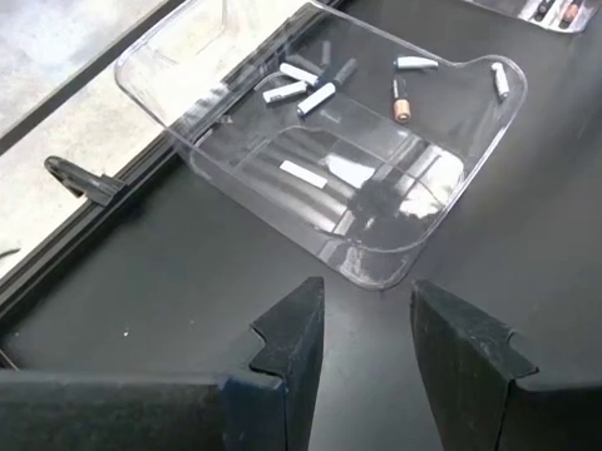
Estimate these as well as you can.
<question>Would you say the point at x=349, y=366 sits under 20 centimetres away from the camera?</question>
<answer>No</answer>
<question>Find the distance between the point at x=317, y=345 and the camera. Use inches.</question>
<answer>3.6 inches</answer>
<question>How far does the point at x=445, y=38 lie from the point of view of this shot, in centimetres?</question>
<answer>41.9 centimetres</answer>
